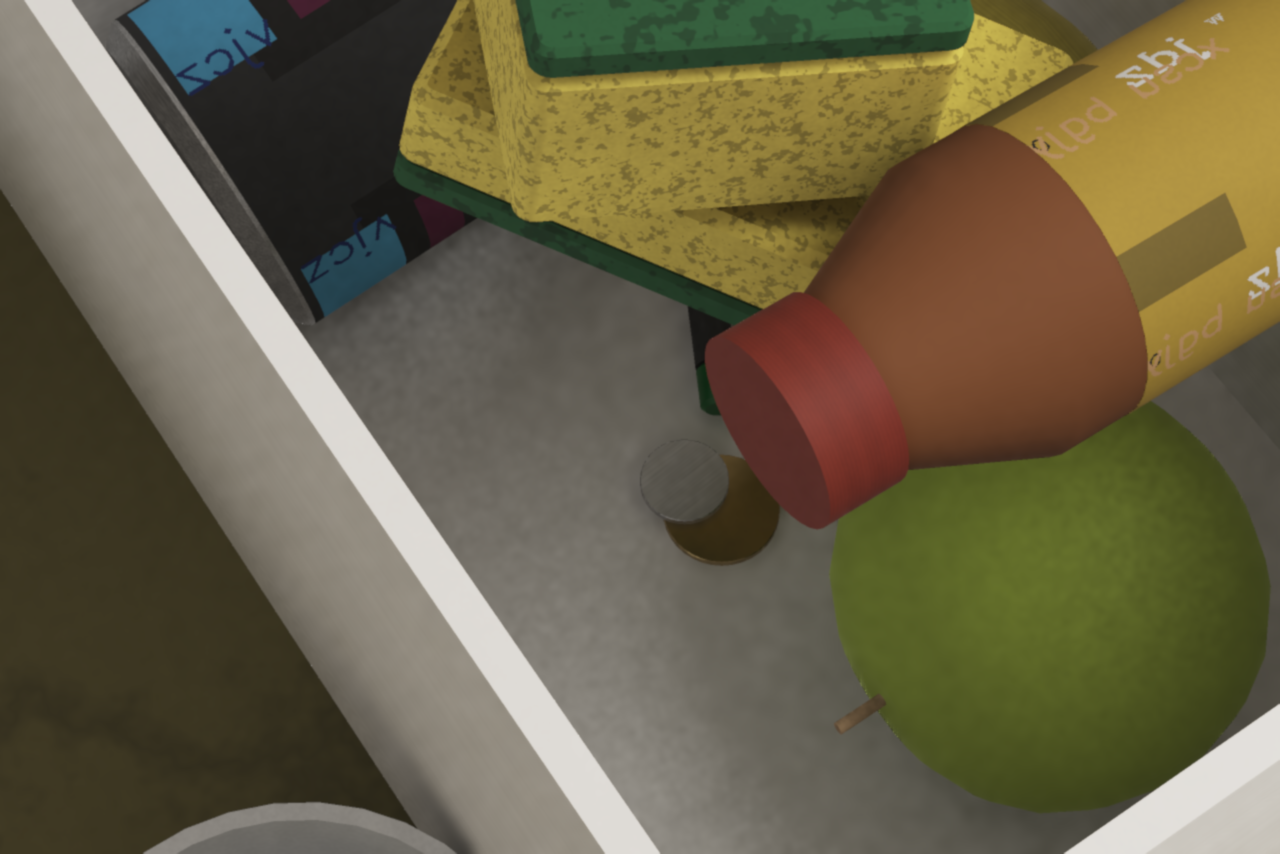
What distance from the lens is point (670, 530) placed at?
0.522 metres

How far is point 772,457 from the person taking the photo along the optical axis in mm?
343

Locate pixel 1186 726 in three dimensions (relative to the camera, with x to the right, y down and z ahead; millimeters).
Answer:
(97, 53, 445)

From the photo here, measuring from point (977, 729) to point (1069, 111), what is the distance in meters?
0.143

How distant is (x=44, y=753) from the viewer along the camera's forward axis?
0.508m

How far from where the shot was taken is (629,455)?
53.1 centimetres

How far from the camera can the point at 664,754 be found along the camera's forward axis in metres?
0.504

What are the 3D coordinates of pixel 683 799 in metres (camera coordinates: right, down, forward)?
(0.009, 0.075, 0.500)

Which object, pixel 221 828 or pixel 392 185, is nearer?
pixel 221 828

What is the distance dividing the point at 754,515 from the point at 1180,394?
9.6 centimetres

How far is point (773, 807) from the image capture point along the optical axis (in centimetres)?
49.9

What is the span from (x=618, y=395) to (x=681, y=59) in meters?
0.207

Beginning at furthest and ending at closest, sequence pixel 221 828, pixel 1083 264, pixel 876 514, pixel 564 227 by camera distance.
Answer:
pixel 876 514
pixel 221 828
pixel 564 227
pixel 1083 264

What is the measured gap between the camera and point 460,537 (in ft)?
1.718

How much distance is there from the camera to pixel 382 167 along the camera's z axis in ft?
1.615

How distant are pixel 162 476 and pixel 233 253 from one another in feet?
0.773

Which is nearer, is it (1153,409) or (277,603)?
(1153,409)
